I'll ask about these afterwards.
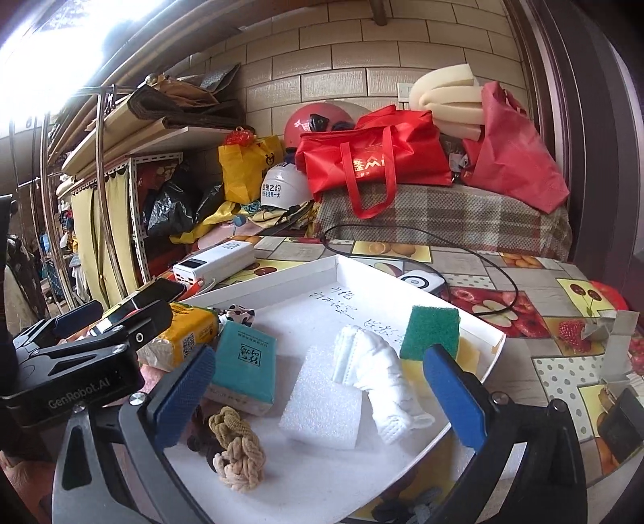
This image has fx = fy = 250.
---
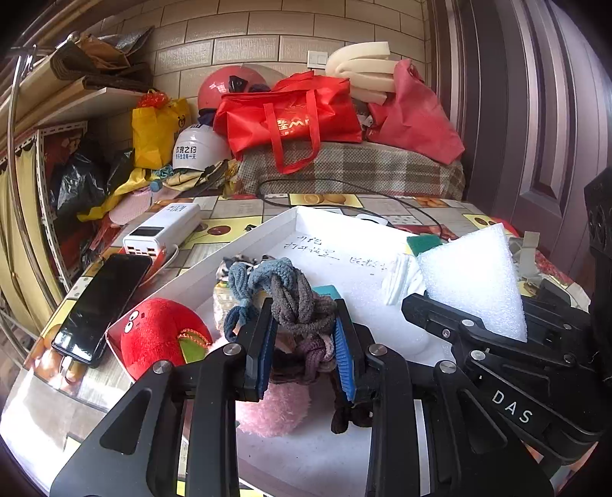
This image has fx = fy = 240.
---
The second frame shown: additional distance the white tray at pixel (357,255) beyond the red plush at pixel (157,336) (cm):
19.8
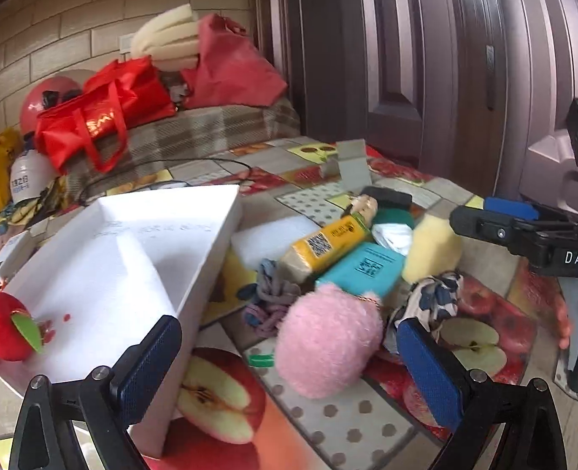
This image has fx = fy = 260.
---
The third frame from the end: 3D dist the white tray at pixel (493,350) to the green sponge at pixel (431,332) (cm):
7.8
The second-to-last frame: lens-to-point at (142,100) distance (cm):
49.3
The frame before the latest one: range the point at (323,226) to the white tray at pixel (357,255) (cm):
6.9
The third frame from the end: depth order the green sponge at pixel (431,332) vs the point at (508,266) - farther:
point at (508,266)
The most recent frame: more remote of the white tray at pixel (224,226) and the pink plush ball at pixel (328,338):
white tray
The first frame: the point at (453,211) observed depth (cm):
52.9
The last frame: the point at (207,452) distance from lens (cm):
10.3
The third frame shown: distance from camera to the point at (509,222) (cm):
10.6
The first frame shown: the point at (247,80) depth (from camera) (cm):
84.5
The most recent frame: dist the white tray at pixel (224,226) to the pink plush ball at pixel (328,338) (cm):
15.9
